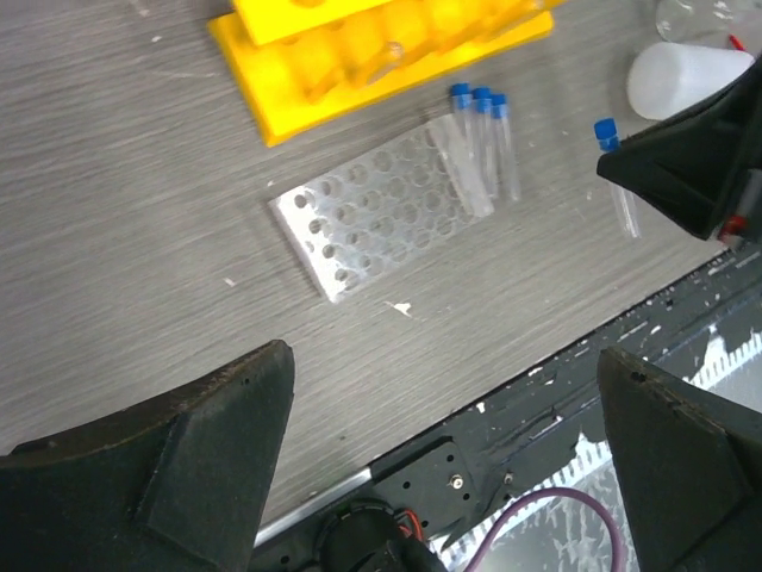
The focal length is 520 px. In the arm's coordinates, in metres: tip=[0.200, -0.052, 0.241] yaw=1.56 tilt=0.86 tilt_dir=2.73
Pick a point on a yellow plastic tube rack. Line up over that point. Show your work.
Yellow plastic tube rack: at (324, 56)
Going straight down, the gripper lands at: (316, 285)
Offset right in the image ~ 0.006 m
Offset up in the image ~ 0.147 m
Image right, in the arm's axes = (cos(yaw), sin(yaw)) = (cos(1.56), sin(1.56)) = (0.011, 1.000)
Image up, in the arm's axes = (-sin(yaw), cos(yaw)) = (-1.000, 0.011)
Move = offset right * image right + offset up * image up = 0.006 * (0.011, 1.000) + 0.147 * (-1.000, 0.011) = (-0.147, 0.008) m
Target = tip + move = (0.200, -0.052) + (-0.147, 0.008) = (0.053, -0.044) m
Distance to move = sqrt((-0.147)**2 + 0.008**2) = 0.147 m
Lined up to begin with (within 0.02 m)? 0.147 >= 0.02, so no
